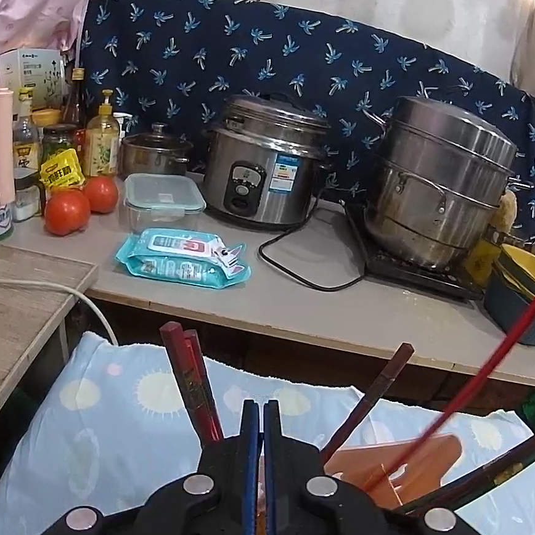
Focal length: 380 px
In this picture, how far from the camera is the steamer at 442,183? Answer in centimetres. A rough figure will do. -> 60 centimeters
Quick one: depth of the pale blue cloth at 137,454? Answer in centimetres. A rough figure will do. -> 32 centimeters
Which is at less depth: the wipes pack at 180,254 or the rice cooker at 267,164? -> the wipes pack
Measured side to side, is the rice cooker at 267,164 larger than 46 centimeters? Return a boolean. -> false
